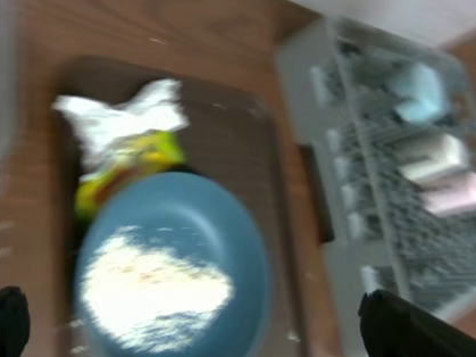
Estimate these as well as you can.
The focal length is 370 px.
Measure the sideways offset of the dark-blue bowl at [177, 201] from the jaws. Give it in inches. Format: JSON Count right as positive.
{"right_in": -0.7}
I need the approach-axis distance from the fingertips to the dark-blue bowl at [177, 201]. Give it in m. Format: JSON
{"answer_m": 0.270}
